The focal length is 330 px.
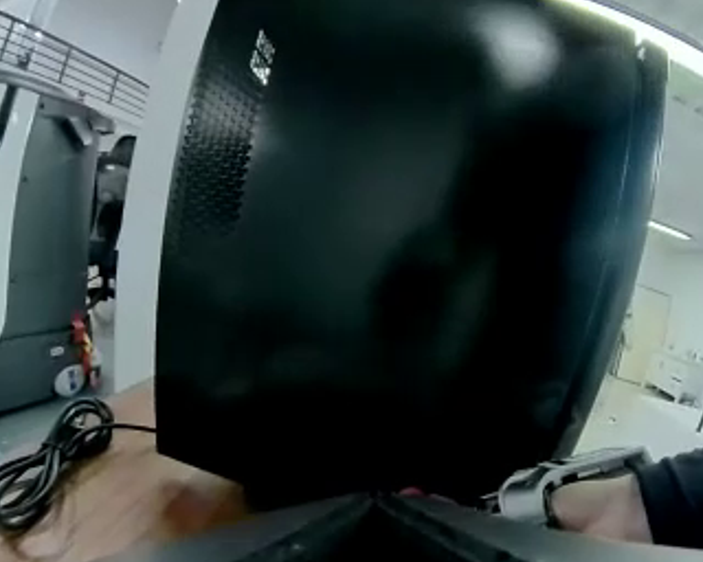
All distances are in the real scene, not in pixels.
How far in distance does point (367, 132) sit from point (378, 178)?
35 mm

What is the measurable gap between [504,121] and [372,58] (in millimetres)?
108

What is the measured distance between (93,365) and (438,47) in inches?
58.86

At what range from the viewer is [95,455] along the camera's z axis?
28.1 centimetres

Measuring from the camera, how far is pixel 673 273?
4.662 m

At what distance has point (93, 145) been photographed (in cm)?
101.4

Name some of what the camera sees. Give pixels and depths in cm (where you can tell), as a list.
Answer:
- coiled black cable (45,464)
- fridge (405,218): 23.9 cm

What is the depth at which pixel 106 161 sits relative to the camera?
1.638 metres

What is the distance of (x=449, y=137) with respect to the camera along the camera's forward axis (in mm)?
230

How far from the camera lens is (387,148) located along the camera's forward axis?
0.237 m

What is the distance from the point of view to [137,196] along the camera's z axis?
1.007 m

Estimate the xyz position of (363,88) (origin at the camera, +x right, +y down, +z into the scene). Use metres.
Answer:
(0.008, -0.144, 0.235)

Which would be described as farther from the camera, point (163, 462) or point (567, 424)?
point (163, 462)

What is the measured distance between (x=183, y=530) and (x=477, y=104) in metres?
0.415

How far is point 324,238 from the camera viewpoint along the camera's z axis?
9.77 inches

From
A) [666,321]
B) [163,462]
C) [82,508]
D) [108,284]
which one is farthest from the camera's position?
[666,321]

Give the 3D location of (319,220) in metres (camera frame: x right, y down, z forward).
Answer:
(-0.024, -0.045, 0.248)

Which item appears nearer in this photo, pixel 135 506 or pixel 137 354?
pixel 135 506
